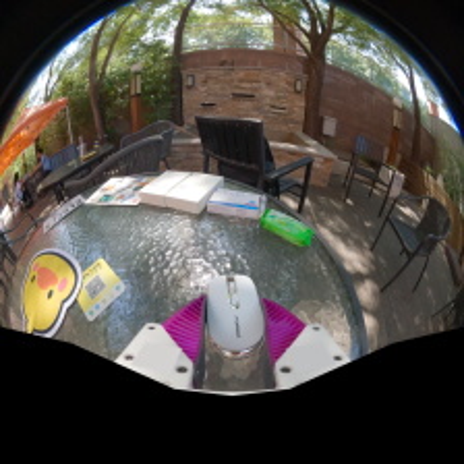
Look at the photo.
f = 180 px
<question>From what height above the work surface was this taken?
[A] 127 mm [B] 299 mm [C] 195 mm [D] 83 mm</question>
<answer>[C]</answer>
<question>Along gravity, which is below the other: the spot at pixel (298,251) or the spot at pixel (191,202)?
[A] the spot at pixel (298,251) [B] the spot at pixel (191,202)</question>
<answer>[A]</answer>
